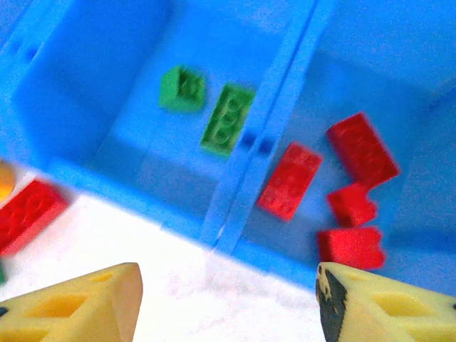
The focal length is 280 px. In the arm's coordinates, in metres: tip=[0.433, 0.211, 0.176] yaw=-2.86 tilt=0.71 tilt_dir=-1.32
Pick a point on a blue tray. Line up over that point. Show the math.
Blue tray: pixel (281, 79)
Spot straight below the gripper: (224, 260)
Error right in the picture ≈ 0.034 m
Error up in the picture ≈ 0.104 m
Picture right, in the arm's axes = (cos(yaw), sin(yaw)) = (cos(-2.86), sin(-2.86)) = (-0.961, -0.278)
Picture up, in the arm's axes = (-sin(yaw), cos(yaw)) = (0.278, -0.961)
Move = error right × picture right + error up × picture up = 0.034 × (-0.961, -0.278) + 0.104 × (0.278, -0.961) = (-0.004, -0.109) m
Target = tip + move = (0.433, 0.211) + (-0.004, -0.109) = (0.429, 0.102) m
Distance to move = √((-0.004)² + (-0.109)²) = 0.109 m
Lined up already (within 0.02 m)? 0.109 ≥ 0.02, so no
